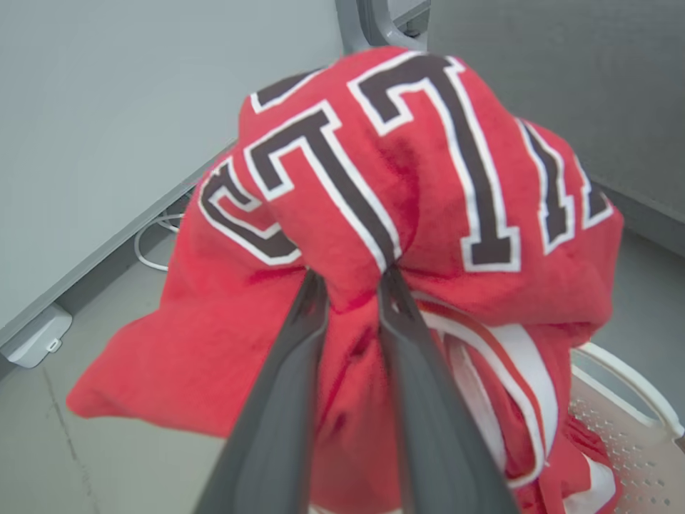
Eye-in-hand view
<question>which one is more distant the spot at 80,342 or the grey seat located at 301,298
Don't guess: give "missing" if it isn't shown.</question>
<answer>missing</answer>
<question>Does this frame include the jersey? (Y/N)</question>
<answer>Y</answer>
